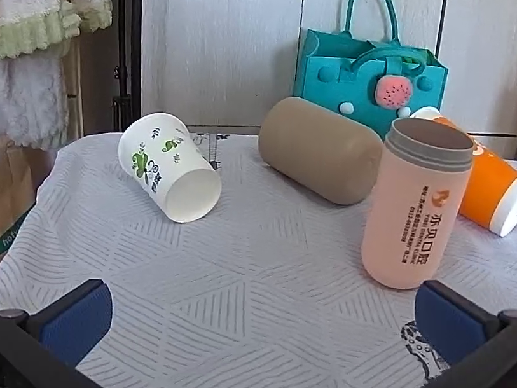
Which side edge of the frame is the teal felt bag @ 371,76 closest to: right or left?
Right
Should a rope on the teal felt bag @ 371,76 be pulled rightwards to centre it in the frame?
No
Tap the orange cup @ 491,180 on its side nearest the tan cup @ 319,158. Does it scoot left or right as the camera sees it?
Right
